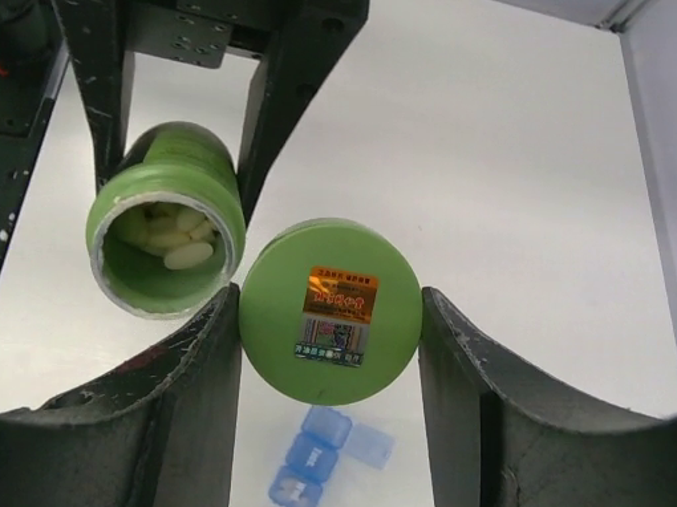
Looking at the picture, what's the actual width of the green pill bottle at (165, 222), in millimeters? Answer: Just about 46 mm.
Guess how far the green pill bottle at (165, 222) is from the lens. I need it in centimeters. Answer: 17.4 cm.
